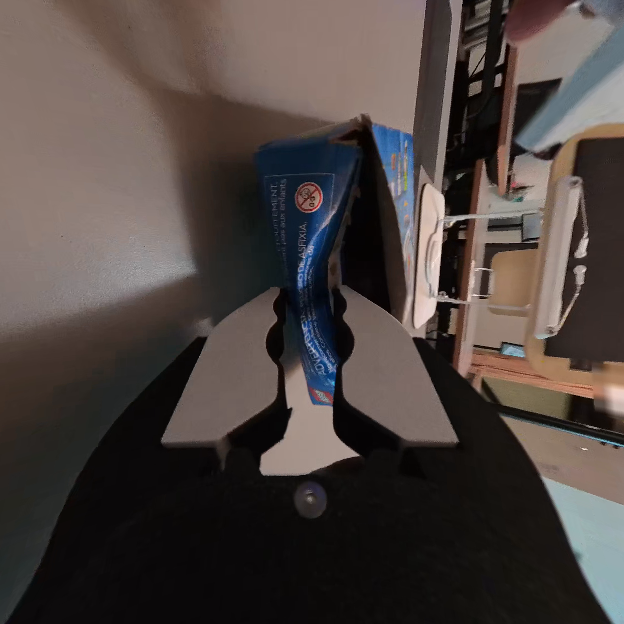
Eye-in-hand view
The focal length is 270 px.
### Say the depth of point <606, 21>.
3.08 meters

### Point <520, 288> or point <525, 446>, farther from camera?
Point <525, 446>

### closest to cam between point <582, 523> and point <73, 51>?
Point <73, 51>

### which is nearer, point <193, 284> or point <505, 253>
Point <193, 284>

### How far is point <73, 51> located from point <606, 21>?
5.58 meters

